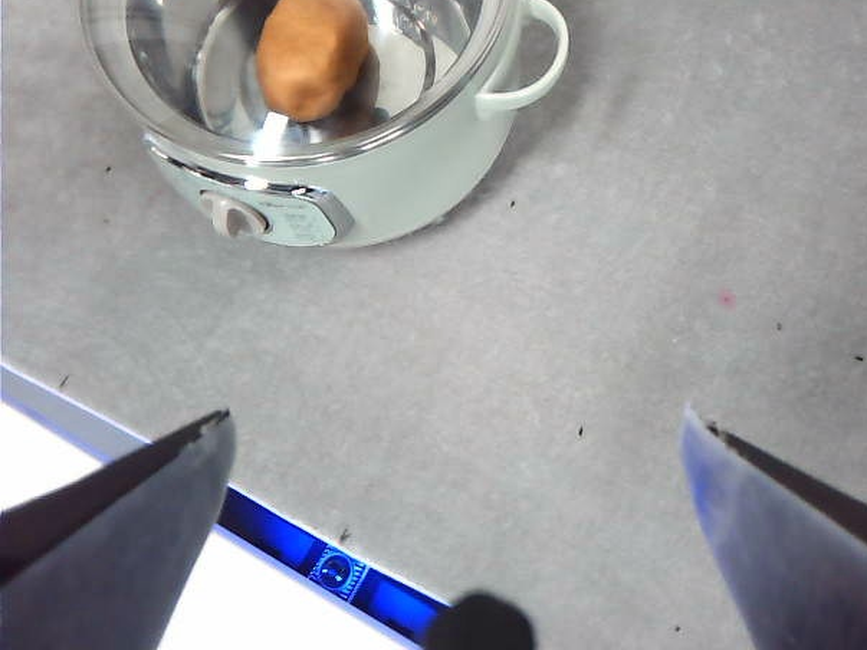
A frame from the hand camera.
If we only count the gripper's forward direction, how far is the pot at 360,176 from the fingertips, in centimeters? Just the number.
23.7
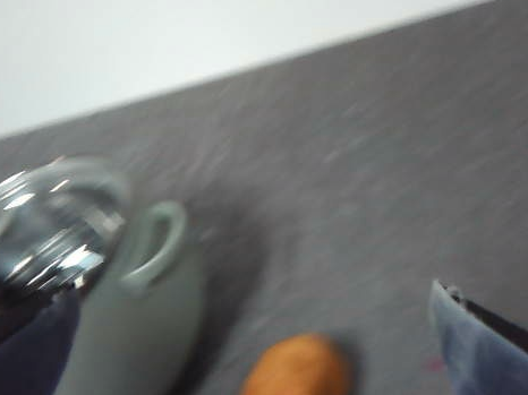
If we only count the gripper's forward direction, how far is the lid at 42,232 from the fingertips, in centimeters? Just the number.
32.2
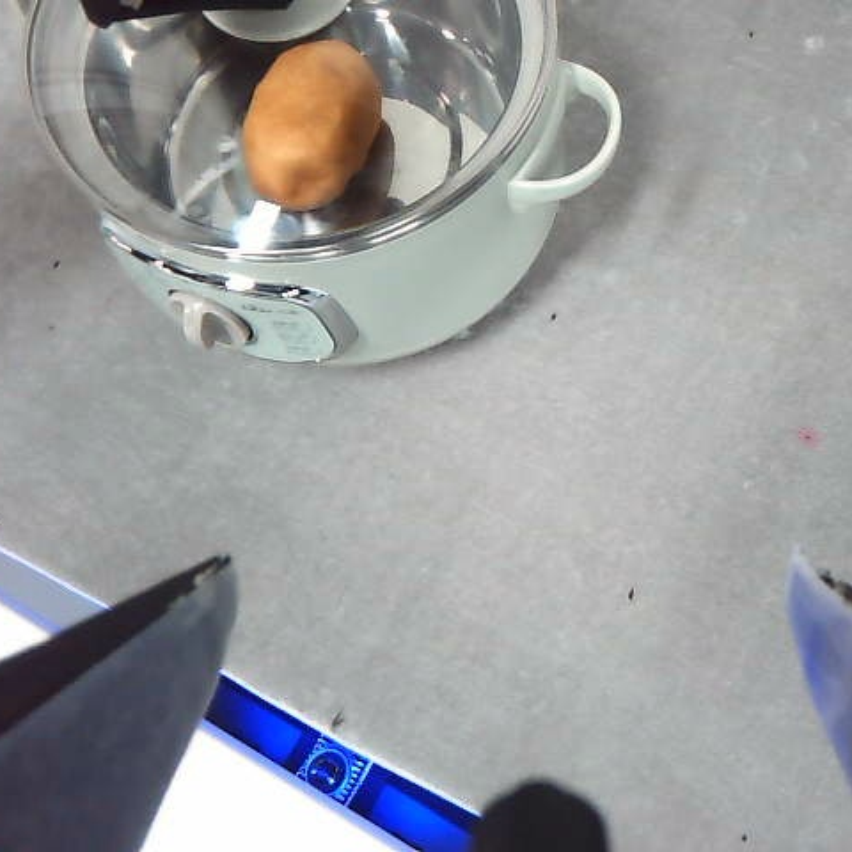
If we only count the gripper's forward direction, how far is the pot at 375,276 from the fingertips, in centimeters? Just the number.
24.2
